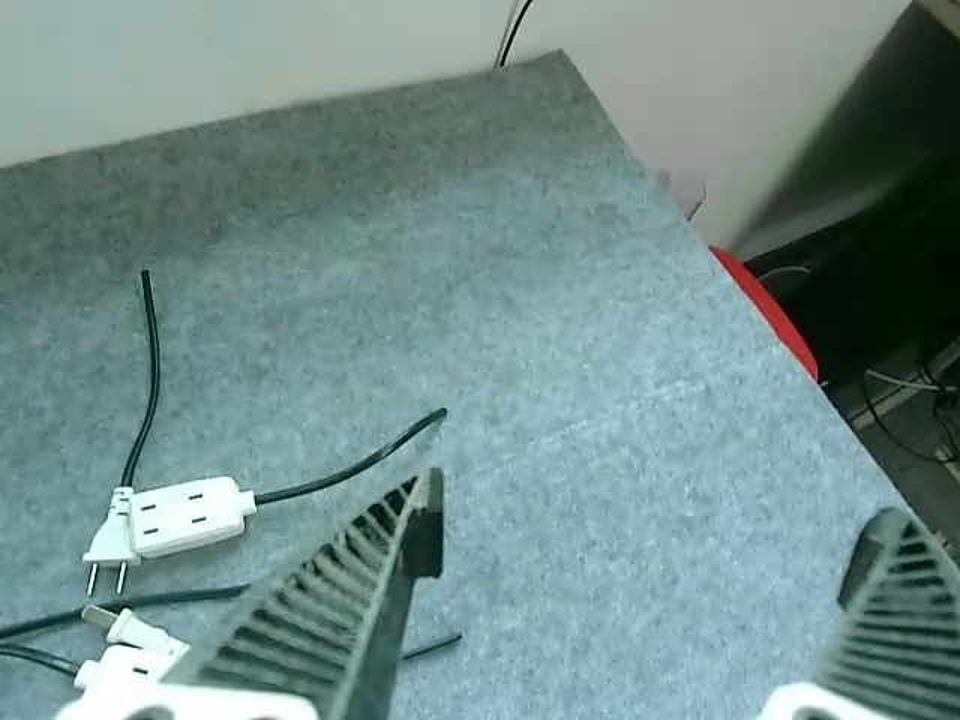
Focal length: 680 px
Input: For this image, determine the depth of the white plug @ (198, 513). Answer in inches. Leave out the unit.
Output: 13.2
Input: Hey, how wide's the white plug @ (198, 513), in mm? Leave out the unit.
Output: 31
